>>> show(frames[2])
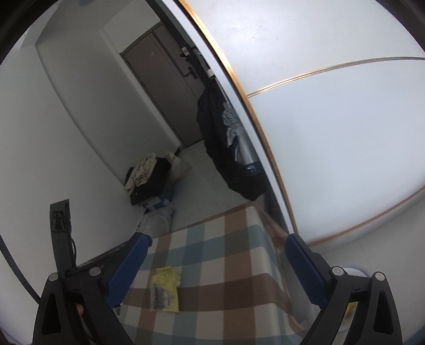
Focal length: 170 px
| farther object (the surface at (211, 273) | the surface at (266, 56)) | The surface at (211, 273). |
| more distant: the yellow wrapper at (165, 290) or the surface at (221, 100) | The surface at (221, 100). |
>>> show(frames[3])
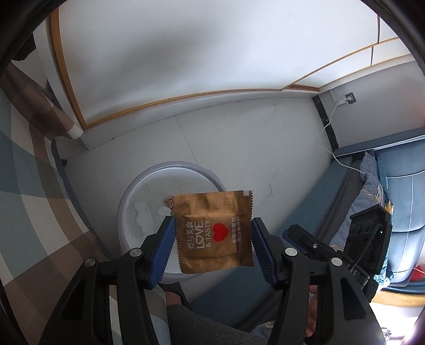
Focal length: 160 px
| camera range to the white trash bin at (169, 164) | 266 mm. |
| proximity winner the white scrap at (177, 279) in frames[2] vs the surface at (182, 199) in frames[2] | The white scrap at (177, 279) in frames[2]. |
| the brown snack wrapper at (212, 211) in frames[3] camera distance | 118 mm. |
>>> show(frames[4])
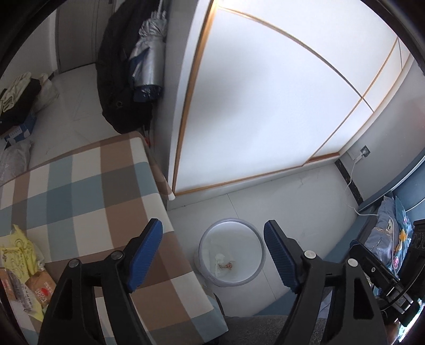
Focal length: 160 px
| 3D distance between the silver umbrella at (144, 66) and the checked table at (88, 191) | 266 mm. |
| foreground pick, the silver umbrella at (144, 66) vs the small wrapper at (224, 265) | The silver umbrella. |
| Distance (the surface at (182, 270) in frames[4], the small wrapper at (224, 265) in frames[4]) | 440 mm. |
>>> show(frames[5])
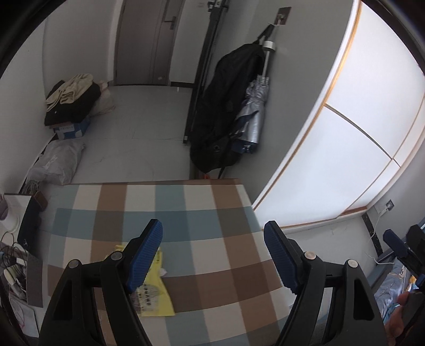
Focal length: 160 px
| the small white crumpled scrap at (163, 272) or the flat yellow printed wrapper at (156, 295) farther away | The small white crumpled scrap. |
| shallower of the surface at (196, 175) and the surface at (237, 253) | The surface at (237, 253). |
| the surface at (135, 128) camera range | 1185 mm. |
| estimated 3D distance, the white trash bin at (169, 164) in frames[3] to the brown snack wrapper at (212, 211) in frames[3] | 172 mm. |
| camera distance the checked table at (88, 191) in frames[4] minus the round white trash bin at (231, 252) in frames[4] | -370 mm. |
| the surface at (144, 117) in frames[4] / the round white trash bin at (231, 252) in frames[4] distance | 561 mm. |
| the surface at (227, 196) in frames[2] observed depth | 1259 mm. |
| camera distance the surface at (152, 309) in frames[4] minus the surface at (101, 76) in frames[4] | -125 mm. |
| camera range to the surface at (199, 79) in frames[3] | 340 mm. |
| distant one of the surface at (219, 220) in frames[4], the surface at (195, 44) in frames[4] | The surface at (219, 220) in frames[4]. |
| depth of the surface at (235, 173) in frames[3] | 608 mm. |
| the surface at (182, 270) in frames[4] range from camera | 194 mm. |
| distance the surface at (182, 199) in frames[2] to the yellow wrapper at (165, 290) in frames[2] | 1253 mm. |
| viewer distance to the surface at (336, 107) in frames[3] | 952 mm. |
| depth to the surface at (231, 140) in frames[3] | 618 mm. |
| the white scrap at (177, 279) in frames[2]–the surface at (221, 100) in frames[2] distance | 513 mm. |
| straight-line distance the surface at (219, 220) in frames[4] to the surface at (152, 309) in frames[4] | 327 mm. |
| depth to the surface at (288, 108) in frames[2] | 290 mm. |
